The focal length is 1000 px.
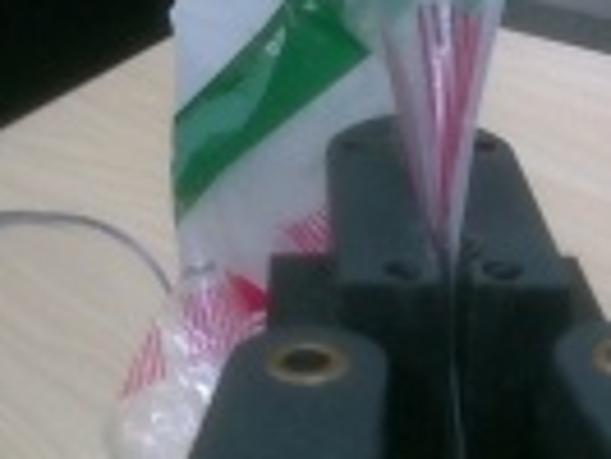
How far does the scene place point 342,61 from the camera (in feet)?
0.441

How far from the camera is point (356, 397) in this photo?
0.068 metres

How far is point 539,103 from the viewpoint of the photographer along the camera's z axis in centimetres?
53.9

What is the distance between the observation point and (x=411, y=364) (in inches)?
3.21

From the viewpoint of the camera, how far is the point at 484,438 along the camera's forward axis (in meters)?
0.081

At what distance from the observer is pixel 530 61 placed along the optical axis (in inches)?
22.54

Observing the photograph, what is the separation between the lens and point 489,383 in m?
0.080

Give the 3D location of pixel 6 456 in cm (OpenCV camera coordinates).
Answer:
(-11.8, 8.9, 40.7)

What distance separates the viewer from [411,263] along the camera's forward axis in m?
0.085

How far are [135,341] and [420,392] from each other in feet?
1.233

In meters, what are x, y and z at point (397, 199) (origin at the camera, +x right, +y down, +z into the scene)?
(0.009, -0.003, 0.094)

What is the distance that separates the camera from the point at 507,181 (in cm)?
9.8

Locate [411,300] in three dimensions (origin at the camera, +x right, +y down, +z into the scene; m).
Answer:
(0.009, 0.006, 0.081)
